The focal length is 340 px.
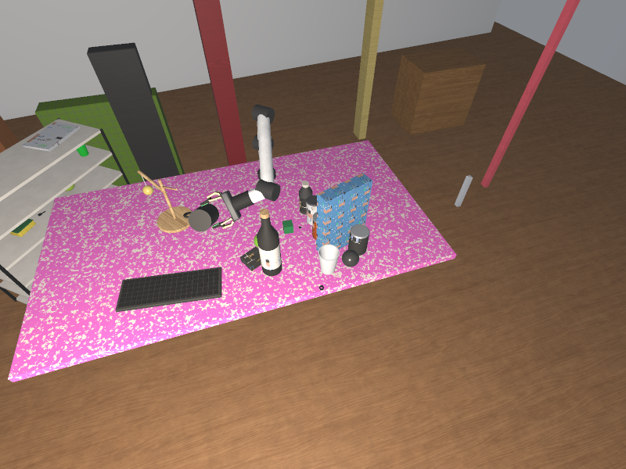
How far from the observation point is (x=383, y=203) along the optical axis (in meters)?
1.569

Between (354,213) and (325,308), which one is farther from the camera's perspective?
(325,308)

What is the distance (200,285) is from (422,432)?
4.052ft

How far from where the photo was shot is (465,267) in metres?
2.250

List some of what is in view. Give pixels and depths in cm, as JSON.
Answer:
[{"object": "keyboard", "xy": [170, 289], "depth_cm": 124.0}, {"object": "bottle", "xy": [304, 196], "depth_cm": 144.3}, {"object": "box", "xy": [342, 210], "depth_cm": 122.5}]

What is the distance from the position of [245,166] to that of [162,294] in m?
0.788

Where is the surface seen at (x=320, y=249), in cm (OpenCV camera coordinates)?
(2.7, 5.6, 126.0)

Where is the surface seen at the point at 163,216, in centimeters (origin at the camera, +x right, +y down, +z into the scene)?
(-64.6, -7.6, 148.7)

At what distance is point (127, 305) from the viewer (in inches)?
46.99

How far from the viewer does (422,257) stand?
136.1cm

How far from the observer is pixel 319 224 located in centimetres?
125.8

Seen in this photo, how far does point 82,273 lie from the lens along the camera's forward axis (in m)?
1.301

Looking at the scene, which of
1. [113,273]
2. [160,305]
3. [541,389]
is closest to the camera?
[160,305]

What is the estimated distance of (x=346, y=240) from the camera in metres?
1.375

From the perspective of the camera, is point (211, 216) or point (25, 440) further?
point (25, 440)

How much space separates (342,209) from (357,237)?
137 millimetres

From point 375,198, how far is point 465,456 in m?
1.226

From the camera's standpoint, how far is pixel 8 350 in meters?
1.865
